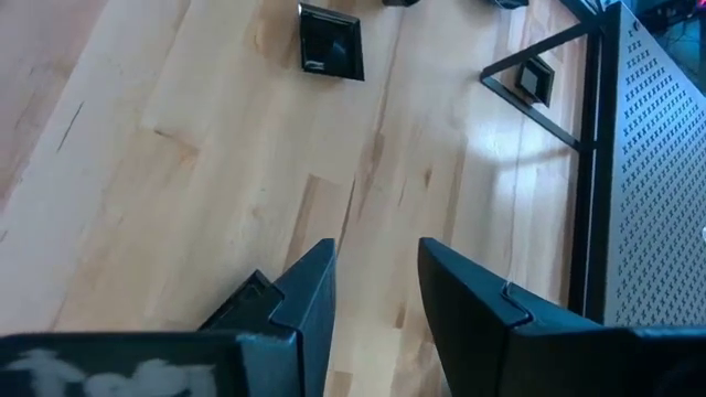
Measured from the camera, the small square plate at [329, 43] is 32.4 centimeters away.
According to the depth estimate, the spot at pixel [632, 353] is 3.6 centimeters from the camera.
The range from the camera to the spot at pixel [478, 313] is 6.8 centimeters.
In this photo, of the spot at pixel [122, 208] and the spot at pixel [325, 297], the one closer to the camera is the spot at pixel [325, 297].
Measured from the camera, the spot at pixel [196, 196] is 26.4 centimeters away.
